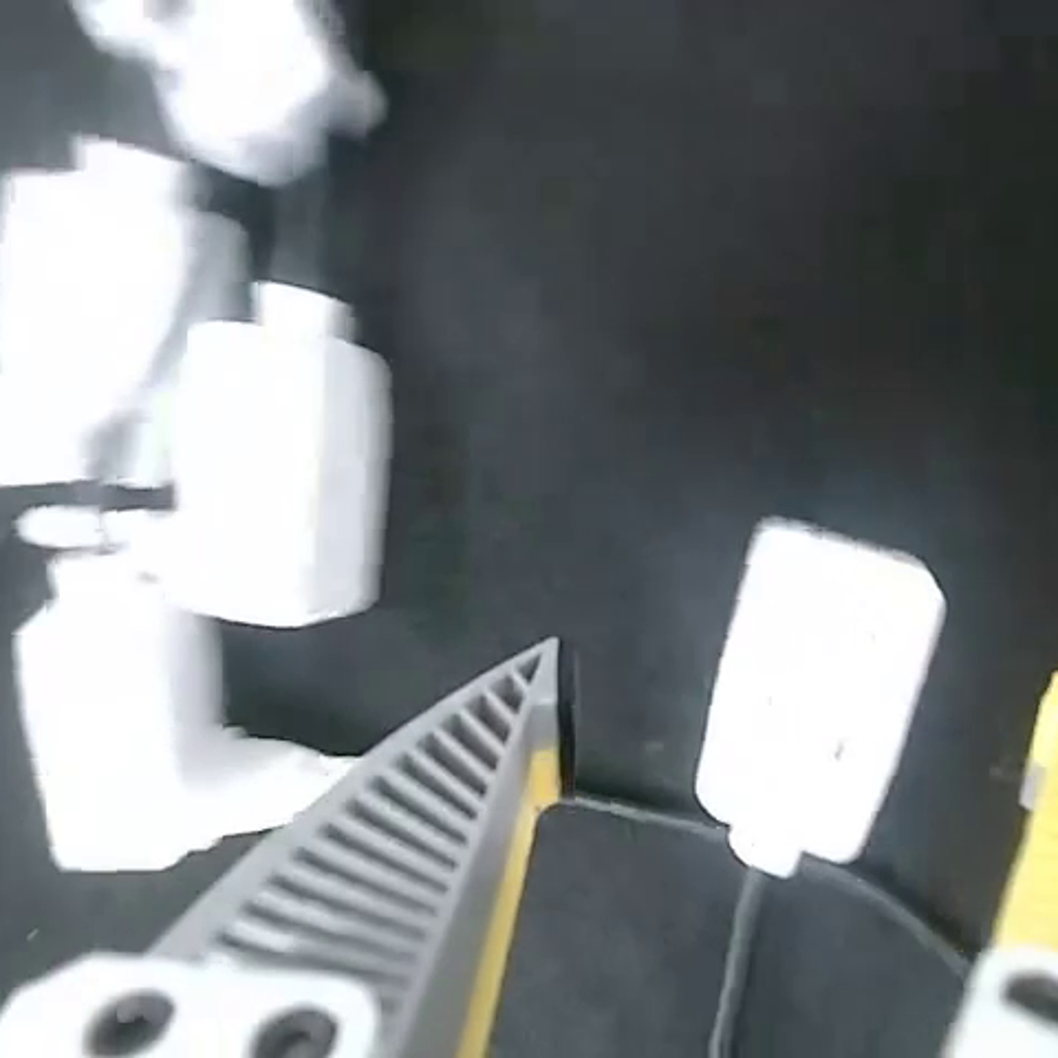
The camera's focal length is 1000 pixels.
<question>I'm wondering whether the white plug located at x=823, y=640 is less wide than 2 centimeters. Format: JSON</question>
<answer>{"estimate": false}</answer>
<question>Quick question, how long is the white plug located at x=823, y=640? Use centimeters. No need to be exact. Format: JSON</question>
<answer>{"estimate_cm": 6}</answer>
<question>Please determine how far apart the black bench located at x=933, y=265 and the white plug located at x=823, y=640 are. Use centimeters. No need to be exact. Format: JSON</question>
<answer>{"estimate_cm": 7}</answer>
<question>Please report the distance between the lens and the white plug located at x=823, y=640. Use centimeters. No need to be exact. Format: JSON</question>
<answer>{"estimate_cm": 18}</answer>
